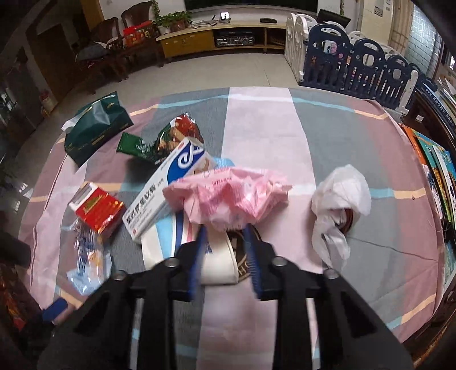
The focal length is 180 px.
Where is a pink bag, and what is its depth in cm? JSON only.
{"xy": [228, 198], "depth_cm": 14.4}
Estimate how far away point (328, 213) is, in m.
0.147
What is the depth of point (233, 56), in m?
1.609
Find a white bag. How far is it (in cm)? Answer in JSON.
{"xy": [344, 189], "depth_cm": 13.8}
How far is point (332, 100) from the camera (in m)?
0.304
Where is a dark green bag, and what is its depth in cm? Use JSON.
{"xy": [102, 118], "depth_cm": 26.0}
